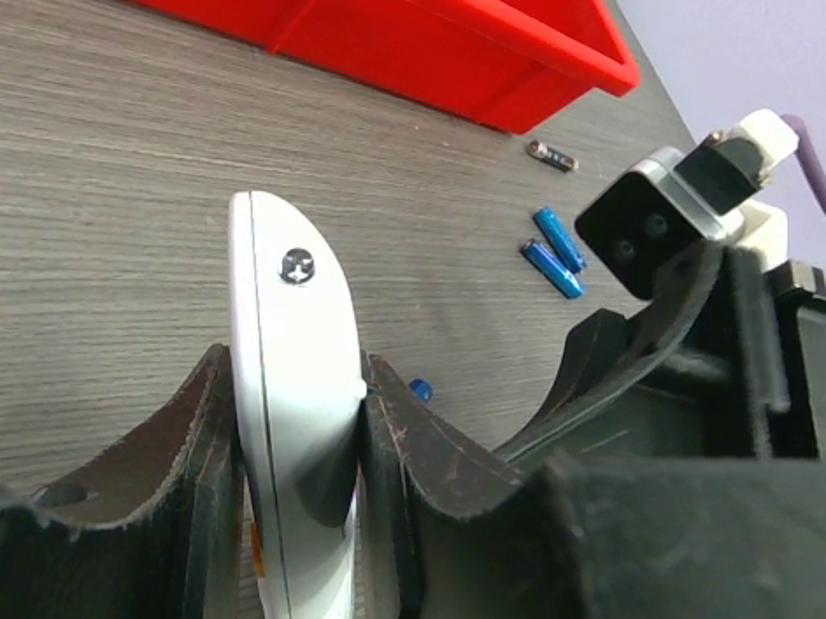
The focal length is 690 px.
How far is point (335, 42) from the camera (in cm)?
32.3
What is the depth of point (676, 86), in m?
0.720
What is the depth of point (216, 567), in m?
0.094
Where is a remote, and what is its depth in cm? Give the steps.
Position in the image: (295, 390)
Edge pixels: (240, 445), (354, 434)
Apparent size = √((354 − 240)² + (445 − 434)²) = 115 px
True size ≈ 1.7 cm
Distance from the camera = focal length × true size ÷ apparent size = 690 × 1.7 ÷ 115 = 10.2 cm
